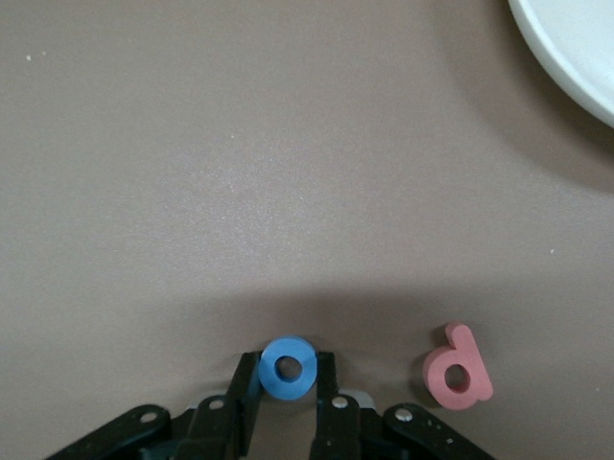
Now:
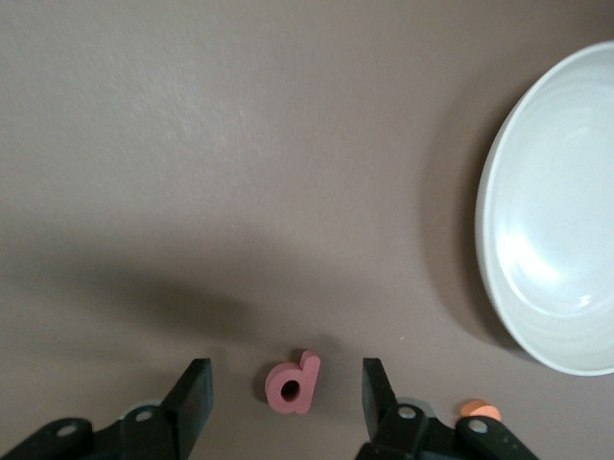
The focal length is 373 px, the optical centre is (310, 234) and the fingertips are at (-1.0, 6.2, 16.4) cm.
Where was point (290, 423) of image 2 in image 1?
[482, 416]
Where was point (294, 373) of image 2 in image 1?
[447, 356]
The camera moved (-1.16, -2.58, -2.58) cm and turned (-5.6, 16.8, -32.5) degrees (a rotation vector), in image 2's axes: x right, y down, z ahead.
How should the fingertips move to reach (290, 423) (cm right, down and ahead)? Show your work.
Match in image 1: (482, 416)
Lens distortion: small
With the camera's turn undone = (482, 416) rotated by (5.6, -16.8, 32.5) degrees = (262, 396)
Shift in x = 262 − 290 = -28 px
Pixels from centre = 262 − 310 = -48 px
Depth = (focal length × move right − pixels from centre × move ahead) / shift = (373 × (-1.16) − (-48) × (-2.58)) / (-28) = (-432.68 − 123.84) / (-28) = -556.52 / (-28) = 19.9 cm
Right of the camera = (x − centre x) × depth / focal length = (290 − 310) × 19.9 / 373 = -1.1 cm
Down from the camera = (y − centre y) × depth / focal length = (423 − 234) × 19.9 / 373 = 10.1 cm
From the fingertips = (right, down, depth) − fingertips = (-1.1, 10.1, 19.9) − (-1.0, 6.2, 16.4) = (-0.1, 3.9, 3.5) cm
Between the fingers? no
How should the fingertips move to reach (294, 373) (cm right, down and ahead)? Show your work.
Match in image 1: (447, 356)
Lens distortion: small
With the camera's turn undone = (447, 356) rotated by (5.6, -16.8, 32.5) degrees = (265, 336)
Shift in y = 336 − 373 = -37 px
Pixels from centre = 336 − 234 = 102 px
Depth = (focal length × move down − pixels from centre × move ahead) / shift = (373 × (-2.58) − 102 × (-2.58)) / (-37) = (-962.34 − (-263.16)) / (-37) = -699.18 / (-37) = 18.9 cm
Right of the camera = (x − centre x) × depth / focal length = (294 − 310) × 18.9 / 373 = -0.8 cm
Down from the camera = (y − centre y) × depth / focal length = (373 − 234) × 18.9 / 373 = 7.0 cm
From the fingertips = (right, down, depth) − fingertips = (-0.8, 7.0, 18.9) − (-1.0, 6.2, 16.4) = (0.2, 0.8, 2.5) cm
Between the fingers? no
